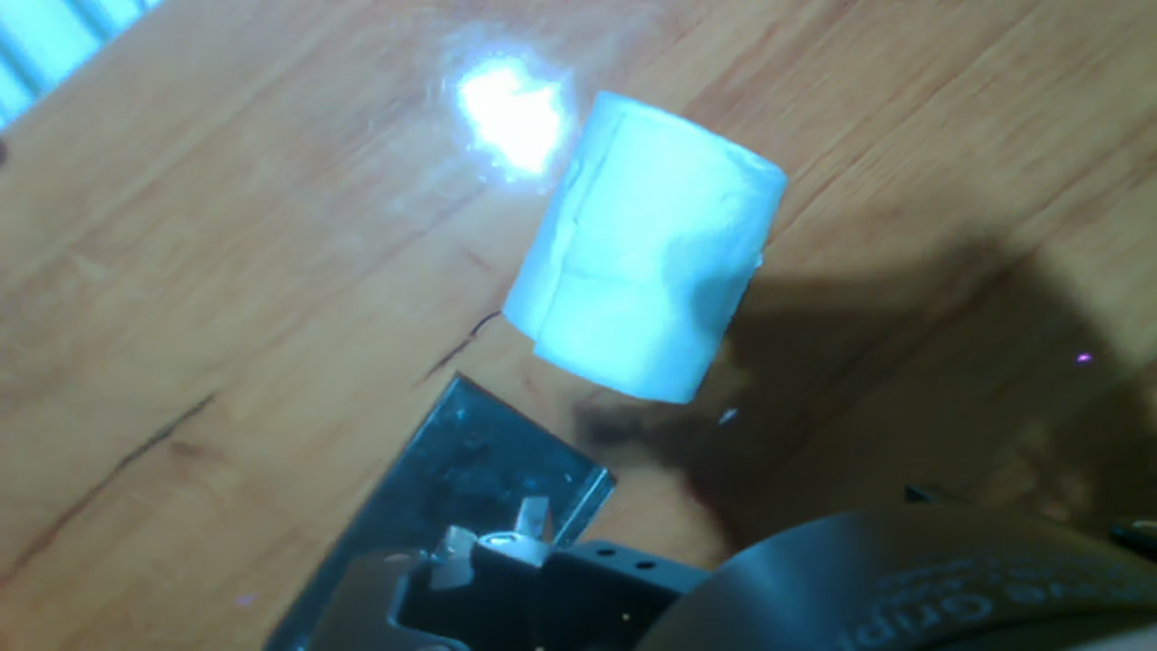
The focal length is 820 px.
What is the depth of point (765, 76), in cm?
40.2
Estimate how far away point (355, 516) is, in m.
0.43
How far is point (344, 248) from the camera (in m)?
0.41
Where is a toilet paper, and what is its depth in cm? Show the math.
Position in the image: (644, 259)
Opposite edges: (589, 378), (701, 129)
Apparent size = sqrt((701 - 589)^2 + (378 - 129)^2) = 273 px
Physical size: about 10.6 cm
Distance = focal length * physical size / apparent size = 820 * 10.6 / 273 = 31.8 cm
